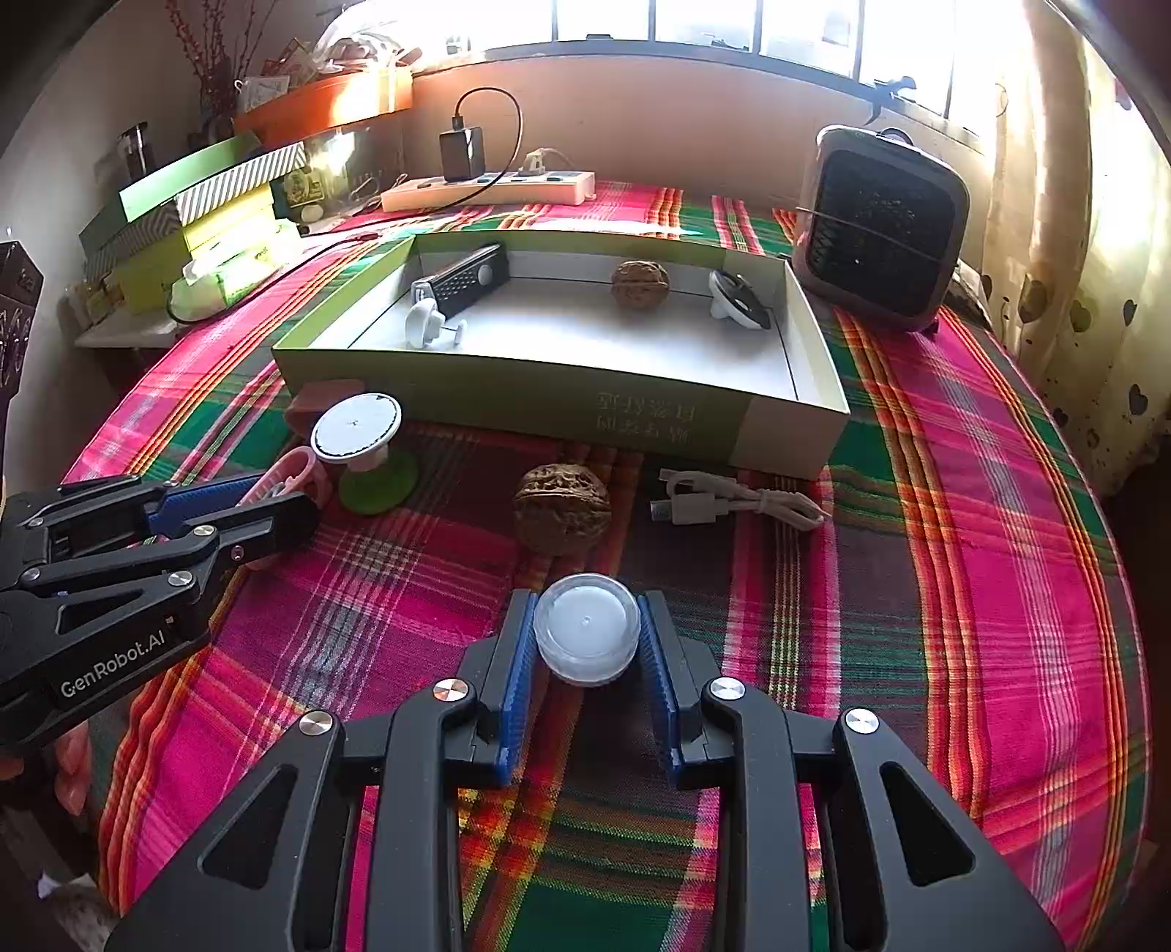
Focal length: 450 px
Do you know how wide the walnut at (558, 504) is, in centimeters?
Around 2.8 centimeters.
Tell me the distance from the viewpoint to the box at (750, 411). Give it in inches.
Around 5.5 inches.
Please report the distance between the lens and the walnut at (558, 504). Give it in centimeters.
Around 12.9 centimeters.
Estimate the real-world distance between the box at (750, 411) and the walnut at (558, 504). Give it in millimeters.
Around 70 millimeters.
